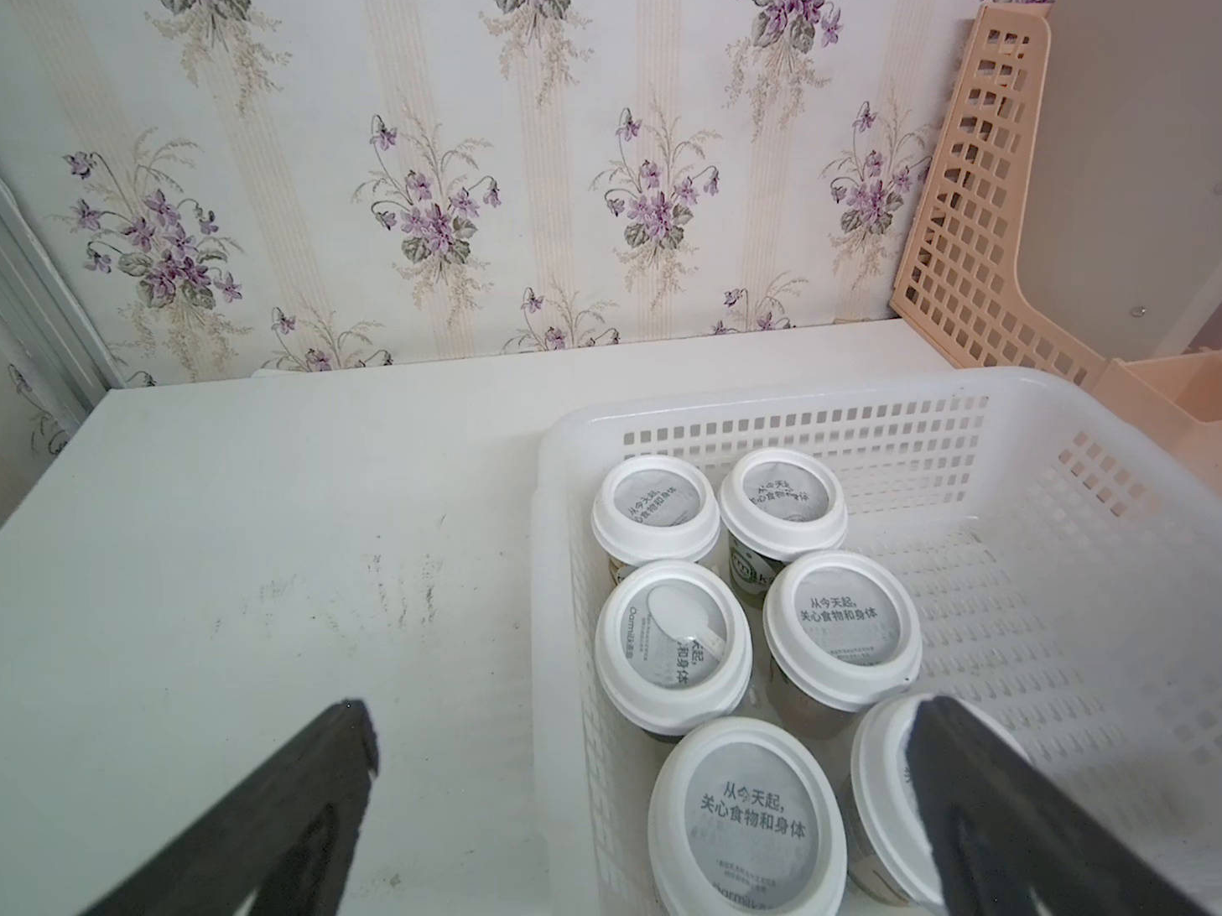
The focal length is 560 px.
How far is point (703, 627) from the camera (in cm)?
25.7
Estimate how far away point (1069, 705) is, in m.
0.315
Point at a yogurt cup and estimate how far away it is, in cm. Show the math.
Position in the image: (747, 834)
Edge pixels: (648, 817), (839, 817)
Apparent size = 839 - 648 = 191 px
Real size ~ 6.8 cm
Distance = focal length * real size / apparent size = 560 * 6.8 / 191 = 19.9 cm
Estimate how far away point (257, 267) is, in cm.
50.9
